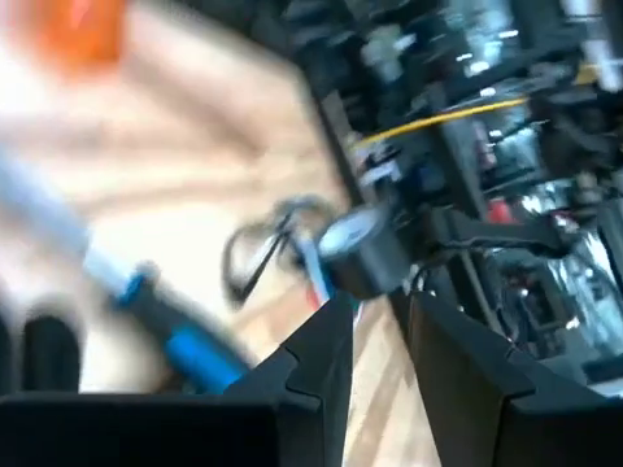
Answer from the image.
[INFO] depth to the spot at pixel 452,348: 7cm
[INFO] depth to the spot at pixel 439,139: 108cm
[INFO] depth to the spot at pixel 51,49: 28cm
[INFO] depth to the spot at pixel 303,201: 54cm
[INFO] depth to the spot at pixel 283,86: 65cm
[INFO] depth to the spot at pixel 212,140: 42cm
